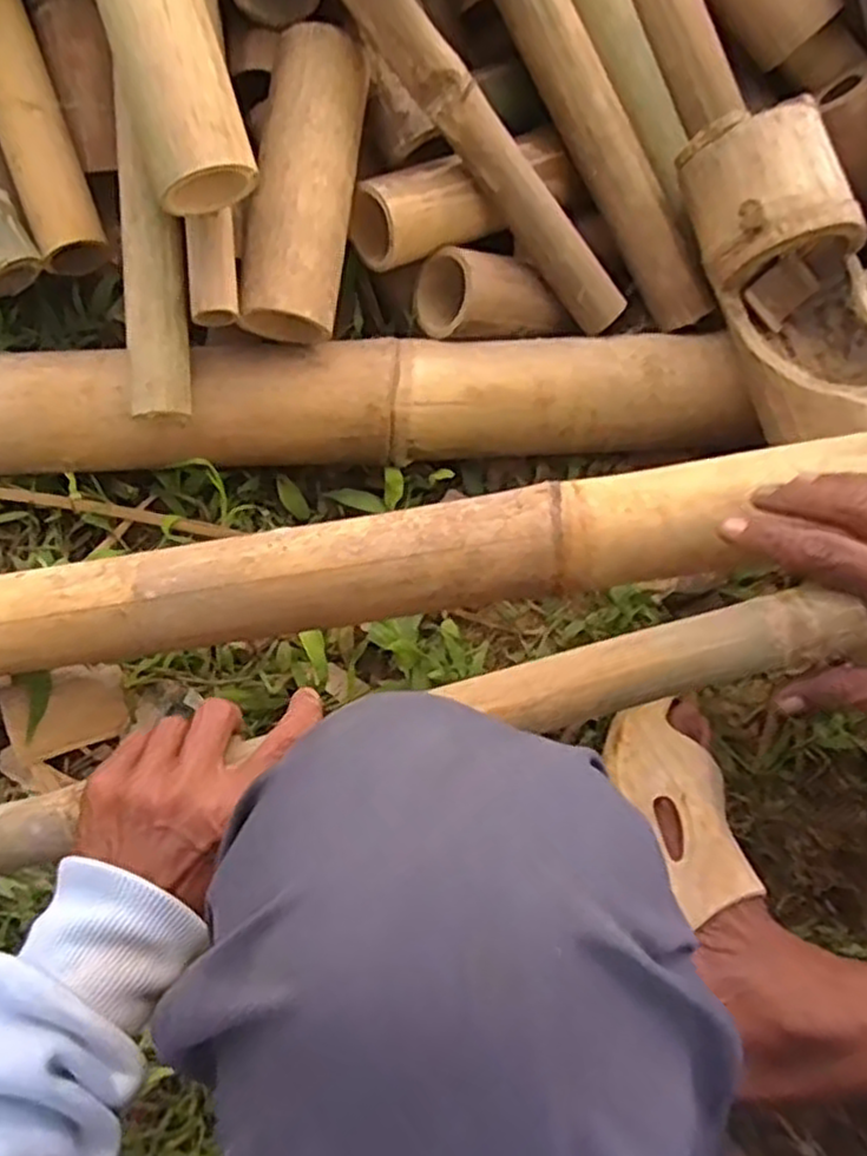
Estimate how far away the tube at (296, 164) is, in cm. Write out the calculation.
Edge pixels: (326, 23), (280, 343)
Physical size ≈ 21.4 cm
Size in the image = √((326 − 280)² + (343 − 23)²) = 323 px
Focal length ≈ 820 px
Depth = focal length × physical size / size in the image = 820 × 21.4 / 323 = 54.3 cm
